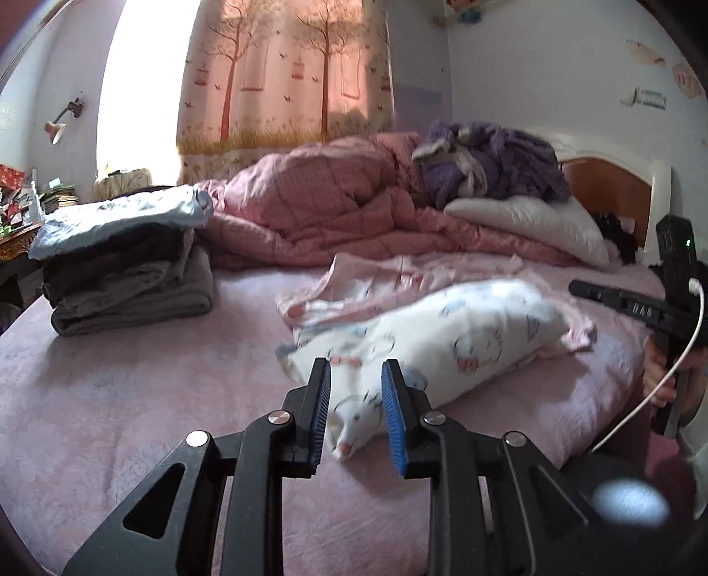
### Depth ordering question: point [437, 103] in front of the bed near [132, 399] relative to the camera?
no

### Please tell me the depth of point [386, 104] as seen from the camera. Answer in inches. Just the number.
53.4

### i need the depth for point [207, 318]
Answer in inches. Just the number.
13.0

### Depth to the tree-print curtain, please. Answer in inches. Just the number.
41.3

